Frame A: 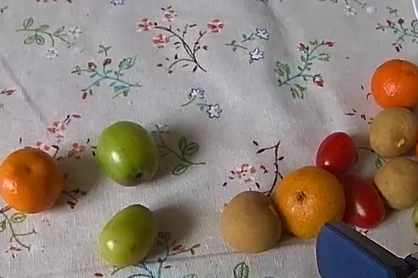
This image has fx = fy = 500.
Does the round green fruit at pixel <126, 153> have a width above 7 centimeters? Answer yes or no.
no

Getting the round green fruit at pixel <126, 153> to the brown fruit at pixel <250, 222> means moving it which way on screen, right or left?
right

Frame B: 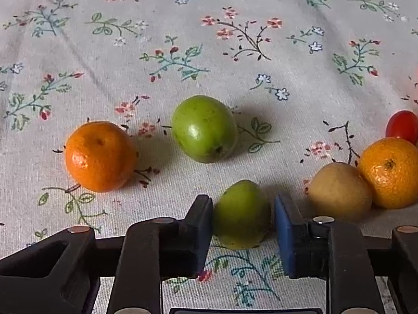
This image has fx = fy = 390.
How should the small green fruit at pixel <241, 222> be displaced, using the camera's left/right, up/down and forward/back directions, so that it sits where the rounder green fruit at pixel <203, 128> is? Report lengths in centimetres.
2 centimeters to the left; 3 centimeters up; 4 centimeters forward

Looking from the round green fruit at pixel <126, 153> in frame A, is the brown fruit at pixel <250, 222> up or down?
down

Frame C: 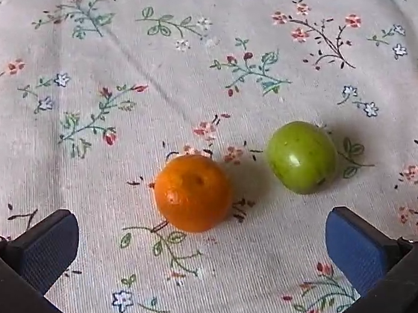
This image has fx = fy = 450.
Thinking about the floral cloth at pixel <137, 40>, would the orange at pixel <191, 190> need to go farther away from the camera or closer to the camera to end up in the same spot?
farther

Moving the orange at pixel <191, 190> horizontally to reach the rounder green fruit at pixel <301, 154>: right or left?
right

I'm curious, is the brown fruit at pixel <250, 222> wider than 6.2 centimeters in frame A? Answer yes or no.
no

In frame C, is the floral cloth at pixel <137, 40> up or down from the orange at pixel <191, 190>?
up

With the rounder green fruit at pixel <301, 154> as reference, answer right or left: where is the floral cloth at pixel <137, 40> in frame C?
left

